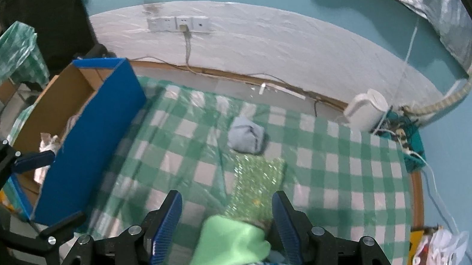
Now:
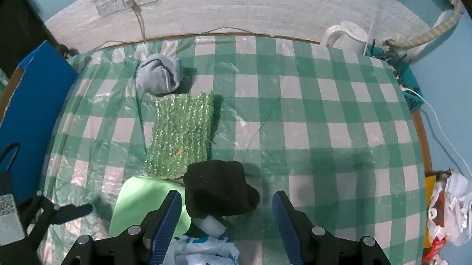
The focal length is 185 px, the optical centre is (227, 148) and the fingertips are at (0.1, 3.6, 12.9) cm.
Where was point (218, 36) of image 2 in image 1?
[288, 111]
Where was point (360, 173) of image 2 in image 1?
[366, 228]
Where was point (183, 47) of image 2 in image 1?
[260, 112]
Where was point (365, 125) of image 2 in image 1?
[375, 194]
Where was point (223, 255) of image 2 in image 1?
out of view
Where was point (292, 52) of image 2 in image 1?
[337, 134]
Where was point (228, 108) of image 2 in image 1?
[290, 173]
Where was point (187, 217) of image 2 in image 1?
[265, 249]
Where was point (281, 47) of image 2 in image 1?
[330, 129]
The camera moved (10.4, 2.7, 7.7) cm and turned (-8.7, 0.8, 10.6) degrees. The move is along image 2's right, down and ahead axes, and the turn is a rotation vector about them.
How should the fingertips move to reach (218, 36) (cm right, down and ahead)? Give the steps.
Match in image 1: (288, 111)
Lens distortion: too large to triangulate
Depth ≈ 24.0 cm
Right of the camera ≈ -1.3 cm
Down from the camera ≈ -16.7 cm
Offset = (right, down, depth) - fingertips = (-1.3, -16.7, 24.0) - (0.1, 3.6, 12.9) = (-1.4, -20.3, 11.1) cm
Would the fingertips close on that exact spot? no
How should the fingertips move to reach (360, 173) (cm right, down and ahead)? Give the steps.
Match in image 1: (366, 228)
Lens distortion: too large to triangulate
Depth ≈ 18.3 cm
Right of the camera ≈ 16.4 cm
Down from the camera ≈ 3.1 cm
Offset = (right, down, depth) - fingertips = (16.4, 3.1, 18.3) - (0.1, 3.6, 12.9) = (16.3, -0.5, 5.4) cm
Would the fingertips close on that exact spot? no
